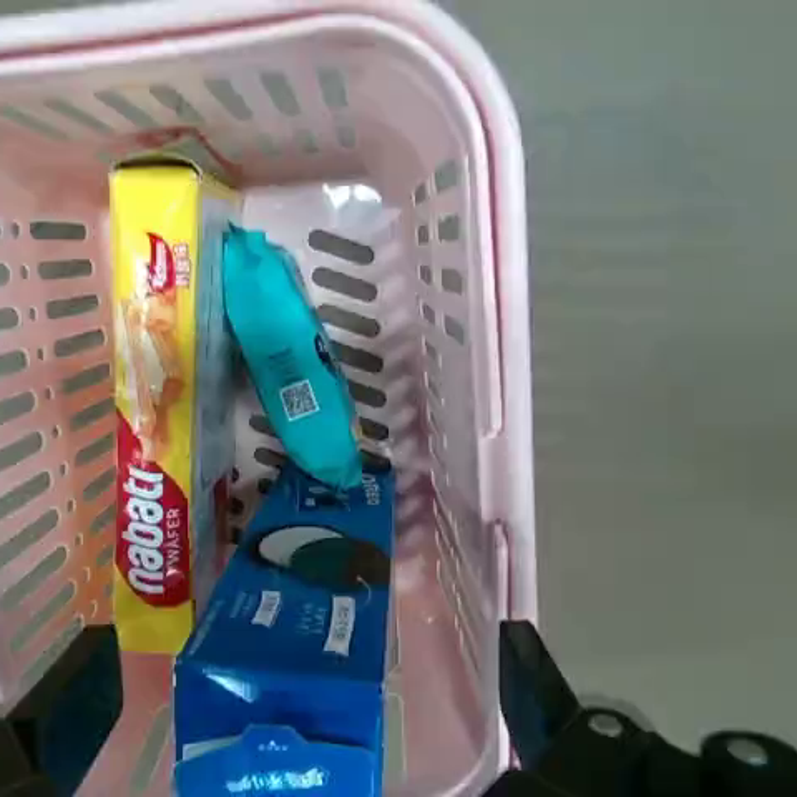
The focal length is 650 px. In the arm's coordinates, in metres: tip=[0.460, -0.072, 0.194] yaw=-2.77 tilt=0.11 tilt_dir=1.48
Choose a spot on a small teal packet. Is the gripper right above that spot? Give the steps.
Small teal packet: at (303, 389)
Spot straight below the gripper: (347, 457)
Error right in the picture ≈ -0.019 m
Error up in the picture ≈ 0.031 m
Picture right, in the arm's axes = (cos(yaw), sin(yaw)) = (cos(-2.77), sin(-2.77)) = (-0.932, -0.363)
Picture up, in the arm's axes = (-sin(yaw), cos(yaw)) = (0.363, -0.932)
Move = error right × picture right + error up × picture up = -0.019 × (-0.932, -0.363) + 0.031 × (0.363, -0.932) = (0.029, -0.022) m
Goal = tip + move = (0.460, -0.072) + (0.029, -0.022) = (0.489, -0.094) m
Distance to move = √(0.029² + (-0.022)²) = 0.036 m
Lined up (within 0.02 m)? 0.036 ≥ 0.02, so no
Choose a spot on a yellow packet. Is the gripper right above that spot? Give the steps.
Yellow packet: at (170, 211)
Spot straight below the gripper: (347, 457)
Error right in the picture ≈ -0.059 m
Error up in the picture ≈ 0.106 m
Picture right, in the arm's axes = (cos(yaw), sin(yaw)) = (cos(-2.77), sin(-2.77)) = (-0.932, -0.363)
Picture up, in the arm's axes = (-sin(yaw), cos(yaw)) = (0.363, -0.932)
Move = error right × picture right + error up × picture up = -0.059 × (-0.932, -0.363) + 0.106 × (0.363, -0.932) = (0.093, -0.077) m
Goal = tip + move = (0.460, -0.072) + (0.093, -0.077) = (0.553, -0.149) m
Distance to move = √(0.093² + (-0.077)²) = 0.121 m
Lined up (within 0.02 m)? 0.121 ≥ 0.02, so no
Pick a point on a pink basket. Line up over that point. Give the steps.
Pink basket: at (361, 123)
Spot straight below the gripper: (347, 457)
Error right in the picture ≈ 0.008 m
Error up in the picture ≈ 0.137 m
Picture right, in the arm's axes = (cos(yaw), sin(yaw)) = (cos(-2.77), sin(-2.77)) = (-0.932, -0.363)
Picture up, in the arm's axes = (-sin(yaw), cos(yaw)) = (0.363, -0.932)
Move = error right × picture right + error up × picture up = 0.008 × (-0.932, -0.363) + 0.137 × (0.363, -0.932) = (0.042, -0.131) m
Goal = tip + move = (0.460, -0.072) + (0.042, -0.131) = (0.502, -0.203) m
Distance to move = √(0.042² + (-0.131)²) = 0.138 m
Lined up before the move (within 0.02 m)? 0.138 ≥ 0.02, so no
